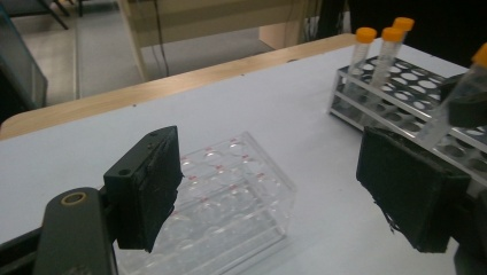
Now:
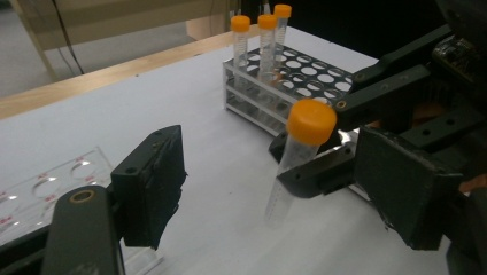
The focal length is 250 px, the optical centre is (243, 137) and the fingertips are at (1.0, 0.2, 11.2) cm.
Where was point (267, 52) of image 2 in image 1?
[385, 63]
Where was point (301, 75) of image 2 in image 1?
[418, 87]
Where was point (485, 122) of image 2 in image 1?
out of view
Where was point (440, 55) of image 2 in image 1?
out of view
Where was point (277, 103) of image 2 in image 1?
[388, 112]
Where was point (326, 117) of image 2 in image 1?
out of view
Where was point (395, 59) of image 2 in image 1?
out of view
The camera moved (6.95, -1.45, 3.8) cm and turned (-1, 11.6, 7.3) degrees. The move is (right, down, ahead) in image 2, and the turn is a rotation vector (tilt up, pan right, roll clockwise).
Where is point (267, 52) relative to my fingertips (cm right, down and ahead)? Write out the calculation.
In image 1: (385, 63)
Lens distortion: small
Corrected for the turn = (385, 63) rotated by (1, -11.6, -7.3) degrees = (315, 51)
Parallax in x = 315 − 267 = 48 px
Pixels from centre = 315 − 243 = 72 px
Depth = (focal length × move right − pixels from centre × move ahead) / parallax = (250 × 6.95 − 72 × 3.8) / 48 = (1737.5 − 273.6) / 48 = 1463.9 / 48 = 30.5 cm
Right of the camera = (x − centre x) × depth / focal length = (267 − 243) × 30.5 / 250 = 2.9 cm
Down from the camera = (y − centre y) × depth / focal length = (52 − 137) × 30.5 / 250 = -10.4 cm
Offset = (right, down, depth) − fingertips = (2.9, -10.4, 30.5) − (1.0, 0.2, 11.2) = (1.9, -10.6, 19.3) cm
Between the fingers? no
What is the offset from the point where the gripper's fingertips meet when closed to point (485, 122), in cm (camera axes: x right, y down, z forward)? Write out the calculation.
In image 1: out of view, so can't triangulate
Depth ≈ 10.2 cm
Right of the camera = (x − centre x) × depth / focal length = (485 − 243) × 10.2 / 250 = 9.9 cm
Down from the camera = (y − centre y) × depth / focal length = (122 − 137) × 10.2 / 250 = -0.6 cm
Offset = (right, down, depth) − fingertips = (9.9, -0.6, 10.2) − (1.0, 0.2, 11.2) = (8.9, -0.8, -1.0) cm
Between the fingers? no
